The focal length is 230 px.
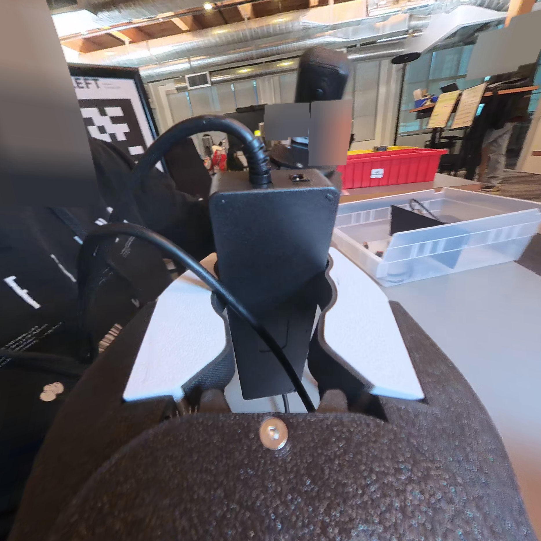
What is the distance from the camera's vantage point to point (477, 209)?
0.482 meters

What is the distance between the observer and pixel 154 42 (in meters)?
4.498

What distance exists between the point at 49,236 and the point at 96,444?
273mm

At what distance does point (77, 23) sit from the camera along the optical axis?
303.3cm

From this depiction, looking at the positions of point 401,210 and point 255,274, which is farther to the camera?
point 401,210

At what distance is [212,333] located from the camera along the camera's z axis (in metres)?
0.078

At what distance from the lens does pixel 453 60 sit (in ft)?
15.453

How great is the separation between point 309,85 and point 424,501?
260 mm

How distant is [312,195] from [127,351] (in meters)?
0.078

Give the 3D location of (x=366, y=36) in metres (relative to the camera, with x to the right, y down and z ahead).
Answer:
(1.955, -4.750, 4.679)

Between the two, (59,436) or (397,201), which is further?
(397,201)

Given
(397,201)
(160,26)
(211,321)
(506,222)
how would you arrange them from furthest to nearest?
(160,26)
(397,201)
(506,222)
(211,321)

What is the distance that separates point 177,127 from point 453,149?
4419 mm

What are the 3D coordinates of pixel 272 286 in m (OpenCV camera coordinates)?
(0.001, 0.007, 0.106)

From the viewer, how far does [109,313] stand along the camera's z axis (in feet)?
0.899

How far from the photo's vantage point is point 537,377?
0.762ft

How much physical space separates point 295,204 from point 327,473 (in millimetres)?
72

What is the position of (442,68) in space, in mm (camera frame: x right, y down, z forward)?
(3620, -4233, 4804)

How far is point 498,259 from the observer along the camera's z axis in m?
0.411

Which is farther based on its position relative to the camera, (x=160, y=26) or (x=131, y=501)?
(x=160, y=26)

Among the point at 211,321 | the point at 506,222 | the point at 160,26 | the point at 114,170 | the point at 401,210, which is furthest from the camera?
the point at 160,26

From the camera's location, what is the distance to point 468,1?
3528mm

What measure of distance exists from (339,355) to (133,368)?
6.0 cm
